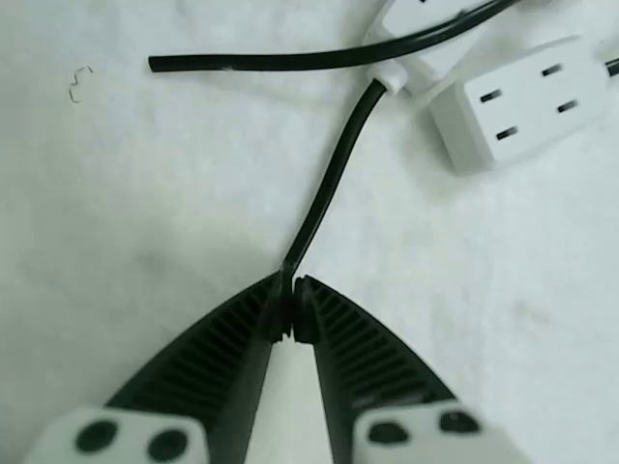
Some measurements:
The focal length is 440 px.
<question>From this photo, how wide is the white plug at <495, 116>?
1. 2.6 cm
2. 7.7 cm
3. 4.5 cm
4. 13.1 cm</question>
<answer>1</answer>
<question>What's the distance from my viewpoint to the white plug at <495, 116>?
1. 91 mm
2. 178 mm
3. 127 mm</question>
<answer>3</answer>
